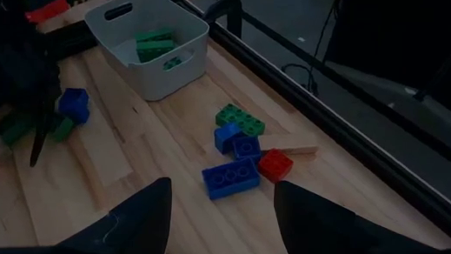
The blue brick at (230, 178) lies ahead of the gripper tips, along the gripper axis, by 20.9 centimeters.
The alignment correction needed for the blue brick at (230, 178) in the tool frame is 2.7 centimeters to the right and 10.7 centimeters down.
